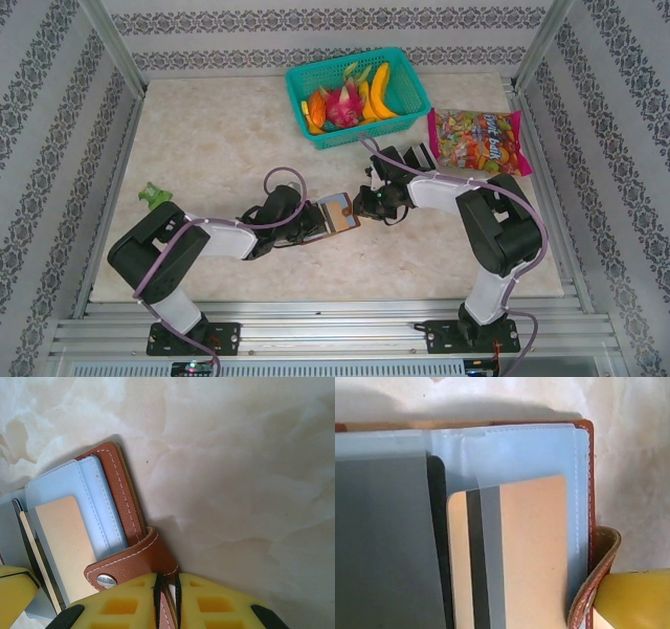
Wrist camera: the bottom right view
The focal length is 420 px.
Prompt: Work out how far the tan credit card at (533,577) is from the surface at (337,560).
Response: ~0.068 m

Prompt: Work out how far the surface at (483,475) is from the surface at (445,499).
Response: ~0.015 m

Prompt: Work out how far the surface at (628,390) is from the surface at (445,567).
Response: ~0.129 m

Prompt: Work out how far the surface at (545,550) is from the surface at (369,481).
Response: ~0.068 m

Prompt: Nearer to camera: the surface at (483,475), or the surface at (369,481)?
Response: The surface at (369,481)

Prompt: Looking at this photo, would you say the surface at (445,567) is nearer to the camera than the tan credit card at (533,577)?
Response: Yes

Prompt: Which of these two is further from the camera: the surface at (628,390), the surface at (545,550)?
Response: The surface at (628,390)

